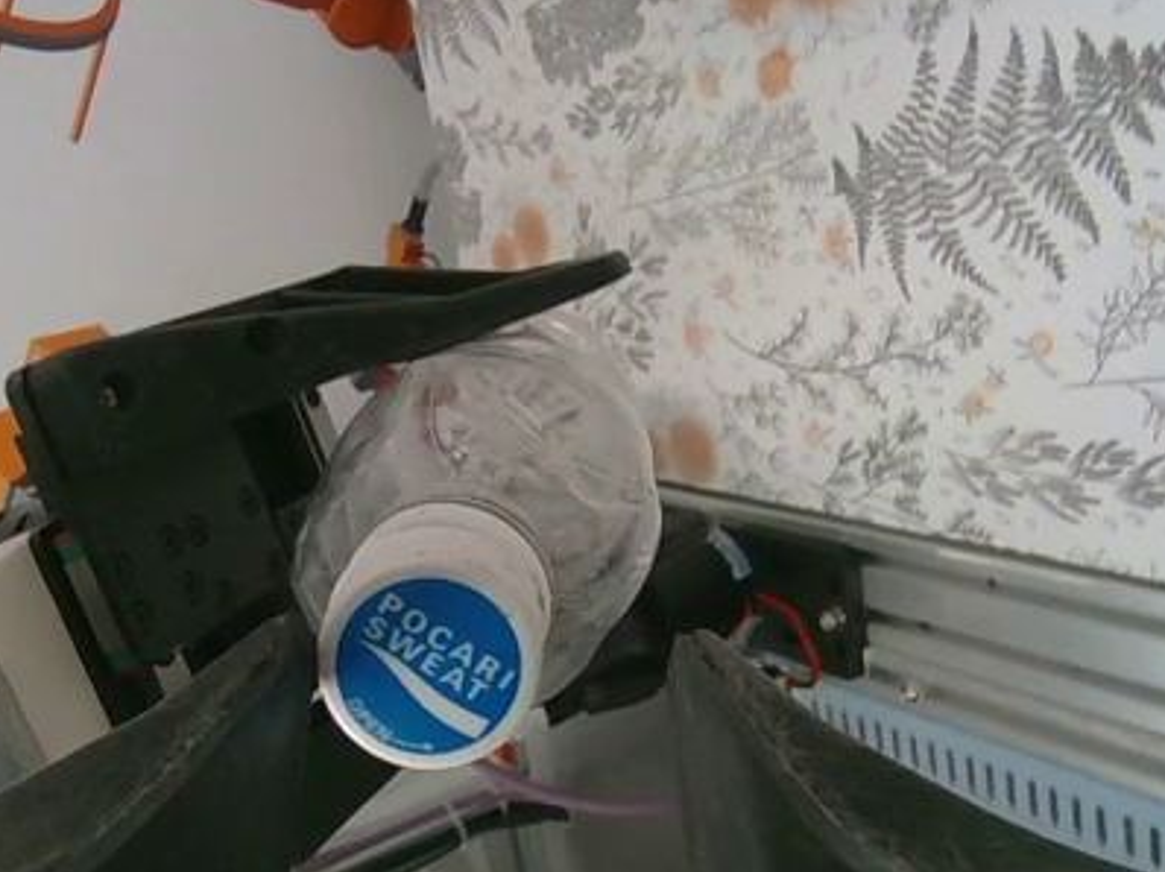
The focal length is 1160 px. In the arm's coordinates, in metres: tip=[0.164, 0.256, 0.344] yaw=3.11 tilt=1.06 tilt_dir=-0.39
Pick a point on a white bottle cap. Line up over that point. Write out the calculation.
White bottle cap: pixel (431, 633)
Spot straight below the gripper: (486, 643)
Error right in the picture ≈ -0.002 m
Error up in the picture ≈ 0.003 m
Picture right, in the arm's axes = (cos(yaw), sin(yaw)) = (cos(3.11), sin(3.11)) = (-1.000, 0.032)
Picture up, in the arm's axes = (-sin(yaw), cos(yaw)) = (-0.032, -1.000)
Move = error right · picture right + error up · picture up = -0.002 · (-1.000, 0.032) + 0.003 · (-0.032, -1.000) = (0.002, -0.003) m
Goal = tip + move = (0.164, 0.256) + (0.002, -0.003) = (0.166, 0.253) m
Distance to move = √(0.002² + (-0.003)²) = 0.004 m
Lined up already (within 0.02 m)? 0.004 < 0.02, so yes
